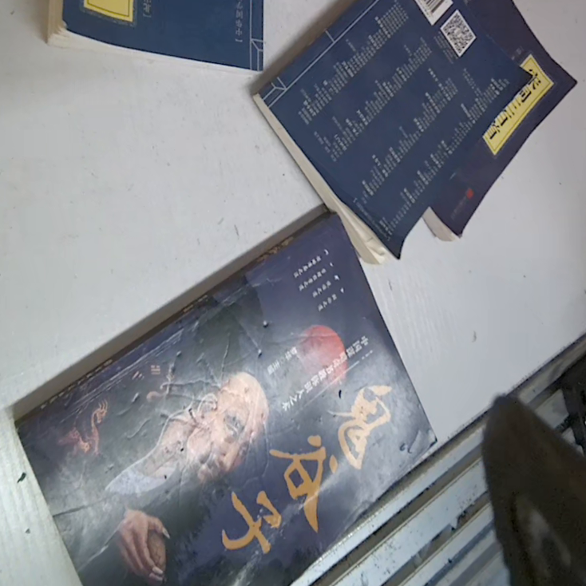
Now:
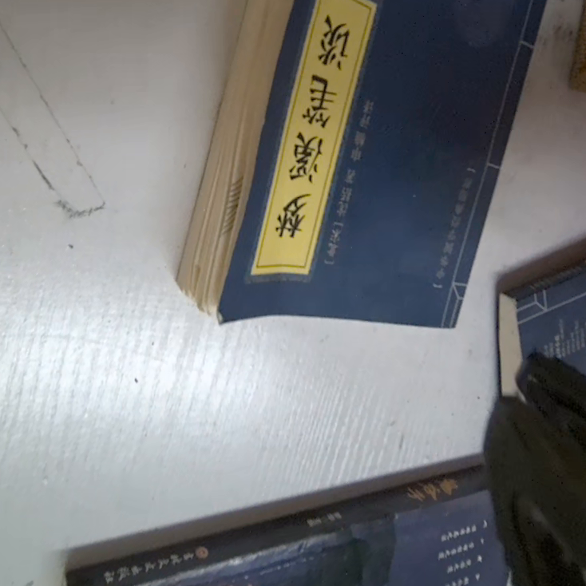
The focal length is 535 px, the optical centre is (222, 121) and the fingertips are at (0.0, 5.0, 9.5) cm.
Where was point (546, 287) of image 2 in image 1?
[280, 75]
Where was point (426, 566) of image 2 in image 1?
[293, 299]
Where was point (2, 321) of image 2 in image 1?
out of view
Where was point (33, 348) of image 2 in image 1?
out of view
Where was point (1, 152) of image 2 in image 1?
out of view
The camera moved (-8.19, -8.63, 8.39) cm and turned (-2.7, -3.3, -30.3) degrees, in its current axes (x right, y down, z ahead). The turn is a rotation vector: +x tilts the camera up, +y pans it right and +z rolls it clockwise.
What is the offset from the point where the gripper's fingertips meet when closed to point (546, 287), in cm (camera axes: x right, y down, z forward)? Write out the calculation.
Same point in image 1: (280, 75)
Lens distortion: small
Without the rotation = (280, 75) rotated by (2.7, 3.3, 30.3) degrees = (332, 94)
Parallax in x = 332 - 546 = -214 px
Pixels from centre = 332 - 222 = 110 px
Depth = (focal length × move right - pixels from centre × move ahead) / parallax = (535 × (-8.19) - 110 × 8.39) / (-214) = (-4381.65 - 922.9) / (-214) = -5304.55 / (-214) = 24.8 cm
Right of the camera ≈ 15.0 cm
Down from the camera ≈ 7.2 cm
From the fingertips = (right, down, depth) - fingertips = (15.0, 7.2, 24.8) - (0.0, 5.0, 9.5) = (15.0, 2.2, 15.3) cm
Between the fingers? no
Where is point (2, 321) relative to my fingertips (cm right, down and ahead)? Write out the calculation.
Same point in image 1: out of view, so can't triangulate
Estimated depth ≈ 16.4 cm
Right of the camera ≈ -6.8 cm
Down from the camera ≈ 5.8 cm
From the fingertips = (right, down, depth) - fingertips = (-6.8, 5.8, 16.4) - (0.0, 5.0, 9.5) = (-6.8, 0.8, 6.9) cm
Between the fingers? no
